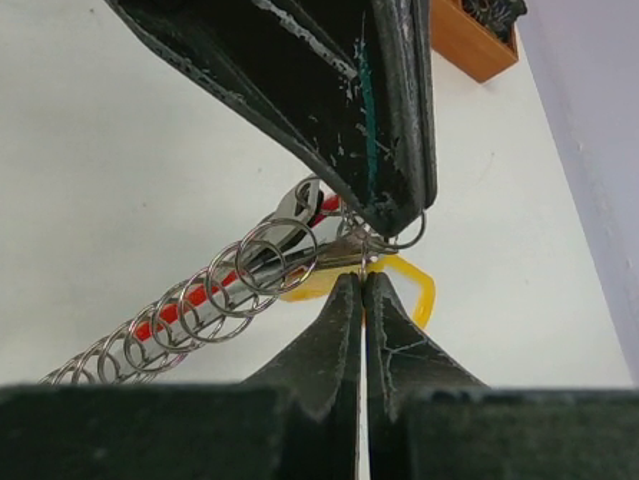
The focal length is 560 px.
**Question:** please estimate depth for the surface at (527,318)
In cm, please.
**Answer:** 48.9 centimeters.

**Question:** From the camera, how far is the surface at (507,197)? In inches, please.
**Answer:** 21.0 inches.

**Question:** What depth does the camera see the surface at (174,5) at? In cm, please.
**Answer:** 12.6 centimeters.

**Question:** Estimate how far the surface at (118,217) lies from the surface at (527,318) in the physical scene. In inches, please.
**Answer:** 14.1 inches.

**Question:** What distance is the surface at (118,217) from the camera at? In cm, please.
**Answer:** 29.1 centimeters.

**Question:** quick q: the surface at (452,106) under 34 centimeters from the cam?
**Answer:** No.

